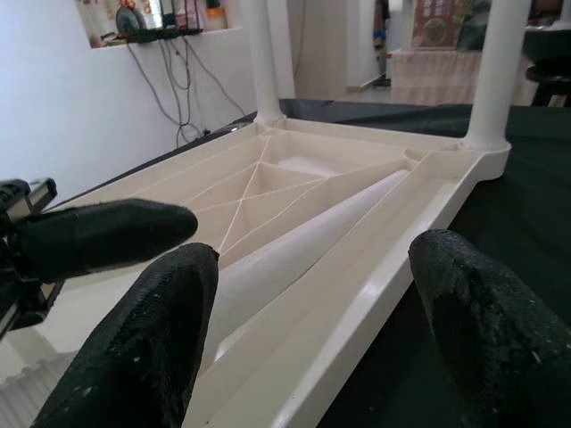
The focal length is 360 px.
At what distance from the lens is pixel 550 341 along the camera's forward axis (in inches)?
2.29

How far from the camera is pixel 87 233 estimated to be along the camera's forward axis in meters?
0.15

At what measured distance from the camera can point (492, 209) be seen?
1.195 ft

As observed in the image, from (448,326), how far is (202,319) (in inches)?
2.22

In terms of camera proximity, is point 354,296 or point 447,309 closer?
point 447,309

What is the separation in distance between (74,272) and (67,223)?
0.02 meters

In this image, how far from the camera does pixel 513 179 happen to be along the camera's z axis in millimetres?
417

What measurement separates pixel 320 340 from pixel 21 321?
0.15 meters

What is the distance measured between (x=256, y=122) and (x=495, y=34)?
0.35m

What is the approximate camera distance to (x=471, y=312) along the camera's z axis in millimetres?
70

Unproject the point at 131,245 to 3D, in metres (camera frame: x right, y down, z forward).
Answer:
(-0.066, 0.015, 0.154)

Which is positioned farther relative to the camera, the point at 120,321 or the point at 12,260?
the point at 12,260

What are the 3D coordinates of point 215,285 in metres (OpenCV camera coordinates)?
(-0.020, 0.021, 0.101)

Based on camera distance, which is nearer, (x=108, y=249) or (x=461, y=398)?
(x=461, y=398)

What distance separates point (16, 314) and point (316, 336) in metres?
0.15

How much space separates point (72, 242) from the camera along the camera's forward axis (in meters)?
0.14

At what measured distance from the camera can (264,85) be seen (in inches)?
23.19

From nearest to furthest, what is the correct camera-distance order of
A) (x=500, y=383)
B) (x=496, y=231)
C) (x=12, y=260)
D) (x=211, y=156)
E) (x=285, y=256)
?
(x=500, y=383) → (x=12, y=260) → (x=285, y=256) → (x=496, y=231) → (x=211, y=156)

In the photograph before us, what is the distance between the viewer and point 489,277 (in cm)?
7.1

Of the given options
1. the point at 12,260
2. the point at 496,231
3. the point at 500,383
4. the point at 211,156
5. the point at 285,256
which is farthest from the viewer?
the point at 211,156

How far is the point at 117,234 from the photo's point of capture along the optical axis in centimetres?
15.0

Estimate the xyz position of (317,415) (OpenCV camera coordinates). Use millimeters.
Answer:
(15, 102, 179)

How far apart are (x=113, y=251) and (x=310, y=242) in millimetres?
131
